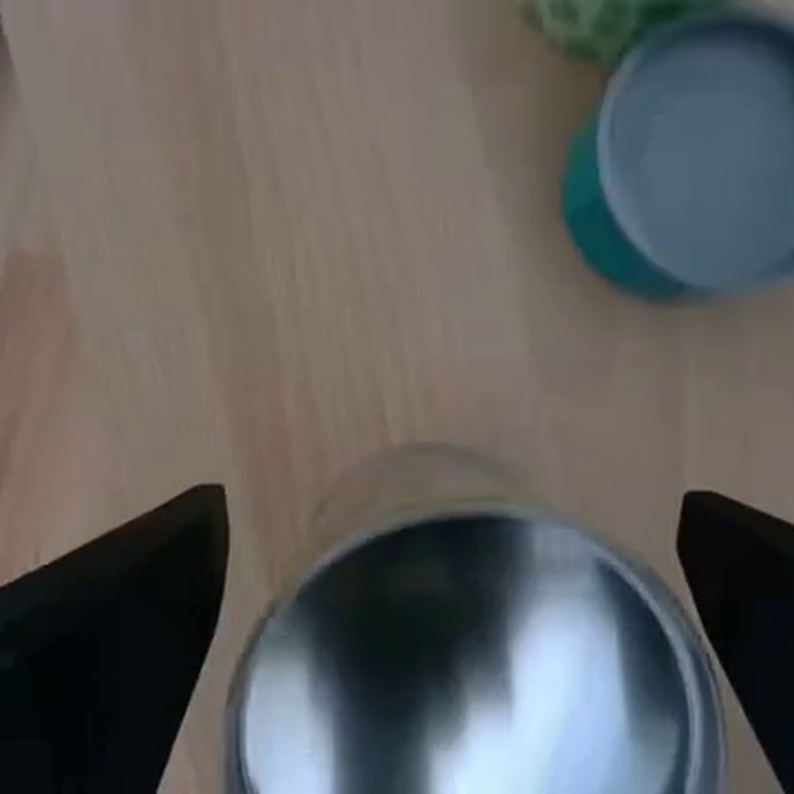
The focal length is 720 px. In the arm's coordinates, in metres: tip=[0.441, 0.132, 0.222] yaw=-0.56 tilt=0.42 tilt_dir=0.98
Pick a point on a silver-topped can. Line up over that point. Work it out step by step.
Silver-topped can: pixel (481, 660)
Going straight down, the gripper lands at: (472, 528)
Offset right in the image ≈ -0.001 m
Offset up in the image ≈ -0.015 m
Image right, in the arm's axes = (cos(yaw), sin(yaw)) = (cos(-0.56), sin(-0.56)) = (0.847, -0.531)
Image up, in the arm's axes = (-sin(yaw), cos(yaw)) = (0.531, 0.847)
Move = offset right · image right + offset up · image up = -0.001 · (0.847, -0.531) + (-0.015) · (0.531, 0.847) = (-0.009, -0.012) m
Target = tip + move = (0.441, 0.132) + (-0.009, -0.012) = (0.432, 0.120) m
Distance to move = √((-0.009)² + (-0.012)²) = 0.015 m
Lined up before the move (within 0.02 m)? 0.015 < 0.02, so yes
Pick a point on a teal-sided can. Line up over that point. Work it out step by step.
Teal-sided can: pixel (722, 153)
Going straight down, the gripper lands at: (472, 528)
Offset right in the image ≈ 0.065 m
Offset up in the image ≈ 0.082 m
Image right, in the arm's axes = (cos(yaw), sin(yaw)) = (cos(-0.56), sin(-0.56)) = (0.847, -0.531)
Image up, in the arm's axes = (-sin(yaw), cos(yaw)) = (0.531, 0.847)
Move = offset right · image right + offset up · image up = 0.065 · (0.847, -0.531) + 0.082 · (0.531, 0.847) = (0.099, 0.035) m
Target = tip + move = (0.441, 0.132) + (0.099, 0.035) = (0.540, 0.167) m
Distance to move = √(0.099² + 0.035²) = 0.105 m
Lined up before the move (within 0.02 m)? 0.105 ≥ 0.02, so no
